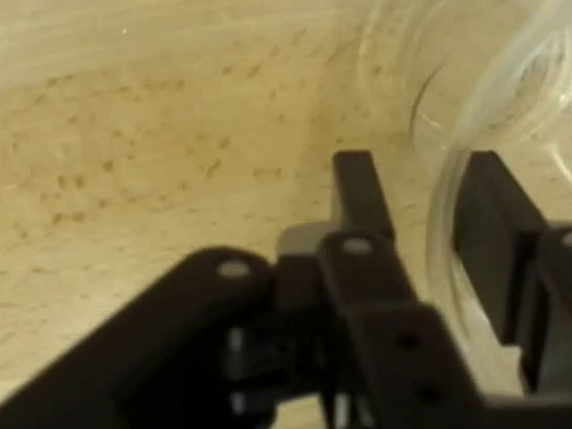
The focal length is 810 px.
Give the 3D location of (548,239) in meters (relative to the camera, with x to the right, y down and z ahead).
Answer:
(0.042, 0.004, 0.129)

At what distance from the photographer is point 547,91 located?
23.5 centimetres

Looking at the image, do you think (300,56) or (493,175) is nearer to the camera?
(493,175)

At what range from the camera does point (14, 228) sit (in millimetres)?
242

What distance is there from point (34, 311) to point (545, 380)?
0.17 m

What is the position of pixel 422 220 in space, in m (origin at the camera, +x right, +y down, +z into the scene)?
(0.043, 0.002, 0.254)

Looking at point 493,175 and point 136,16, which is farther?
point 136,16

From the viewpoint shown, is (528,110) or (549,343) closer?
(549,343)

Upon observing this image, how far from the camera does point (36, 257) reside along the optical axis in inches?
9.67

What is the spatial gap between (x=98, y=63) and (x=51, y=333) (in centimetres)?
8.5

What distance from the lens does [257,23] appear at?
234 mm

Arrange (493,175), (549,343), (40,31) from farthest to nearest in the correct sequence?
1. (40,31)
2. (493,175)
3. (549,343)

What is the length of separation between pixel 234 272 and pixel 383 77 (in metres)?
0.14

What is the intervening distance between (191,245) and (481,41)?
0.11 meters

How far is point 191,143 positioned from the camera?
24.1 cm

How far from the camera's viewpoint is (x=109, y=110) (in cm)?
23.6

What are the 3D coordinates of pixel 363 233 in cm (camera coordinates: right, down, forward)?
(1.2, 0.3, 12.7)

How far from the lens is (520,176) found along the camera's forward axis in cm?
24.4

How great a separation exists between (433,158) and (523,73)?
0.04 m

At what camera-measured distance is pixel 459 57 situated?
24.4 cm

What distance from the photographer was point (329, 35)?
23.7 cm

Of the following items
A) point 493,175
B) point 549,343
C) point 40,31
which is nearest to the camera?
point 549,343

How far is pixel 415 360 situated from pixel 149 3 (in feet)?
0.54
